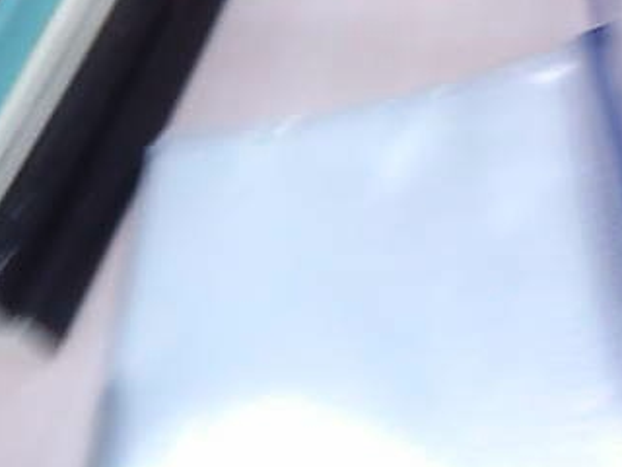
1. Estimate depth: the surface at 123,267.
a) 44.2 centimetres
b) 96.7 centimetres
a
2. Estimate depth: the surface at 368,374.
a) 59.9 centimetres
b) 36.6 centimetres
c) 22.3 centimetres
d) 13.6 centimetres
b
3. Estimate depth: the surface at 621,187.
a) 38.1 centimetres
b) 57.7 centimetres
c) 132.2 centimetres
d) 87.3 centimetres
a
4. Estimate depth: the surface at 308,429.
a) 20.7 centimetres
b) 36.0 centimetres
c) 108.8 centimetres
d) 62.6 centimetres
b
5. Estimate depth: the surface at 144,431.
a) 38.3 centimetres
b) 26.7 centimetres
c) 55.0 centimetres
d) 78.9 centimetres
a
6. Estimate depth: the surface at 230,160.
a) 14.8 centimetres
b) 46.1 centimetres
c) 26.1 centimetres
b
